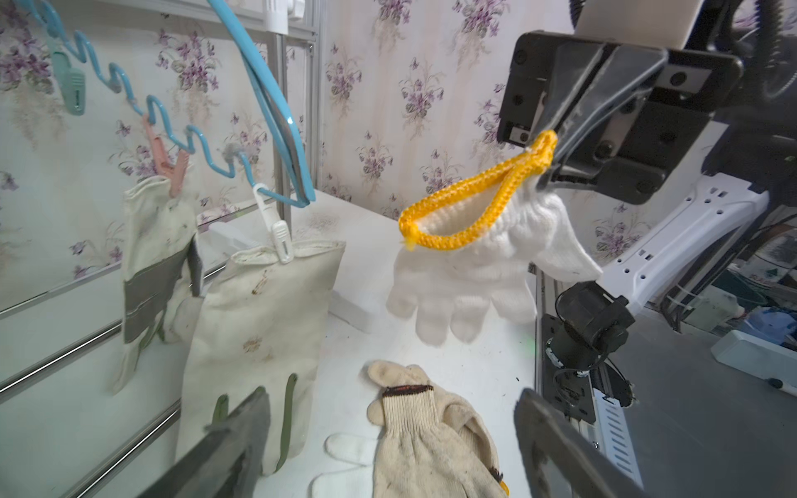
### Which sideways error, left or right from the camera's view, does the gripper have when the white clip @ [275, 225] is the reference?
right

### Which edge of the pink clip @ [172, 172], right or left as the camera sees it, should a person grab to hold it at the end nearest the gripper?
right

